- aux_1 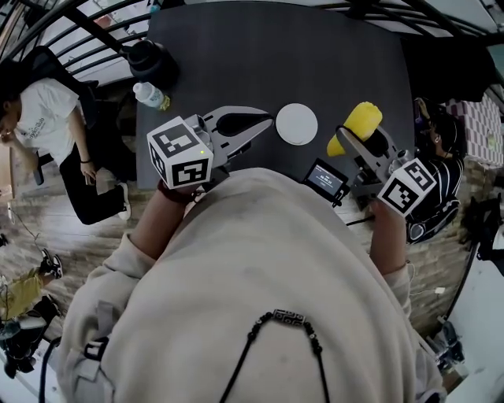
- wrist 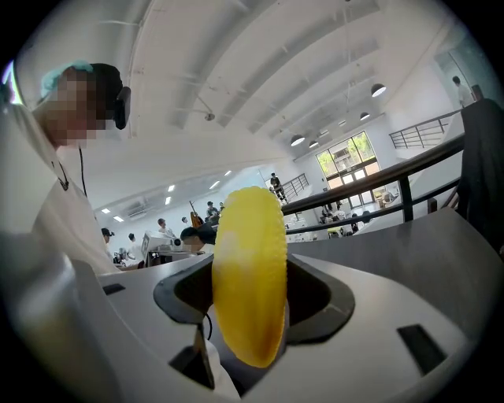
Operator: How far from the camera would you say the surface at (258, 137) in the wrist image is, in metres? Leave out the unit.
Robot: 4.63
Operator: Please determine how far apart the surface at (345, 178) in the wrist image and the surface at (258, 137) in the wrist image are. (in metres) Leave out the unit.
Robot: 4.95
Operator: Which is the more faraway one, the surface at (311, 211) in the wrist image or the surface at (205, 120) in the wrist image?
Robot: surface at (311, 211) in the wrist image
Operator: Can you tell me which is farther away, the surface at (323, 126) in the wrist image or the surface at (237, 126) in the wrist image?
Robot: surface at (323, 126) in the wrist image
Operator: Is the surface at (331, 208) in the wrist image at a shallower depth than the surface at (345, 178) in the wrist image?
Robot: no
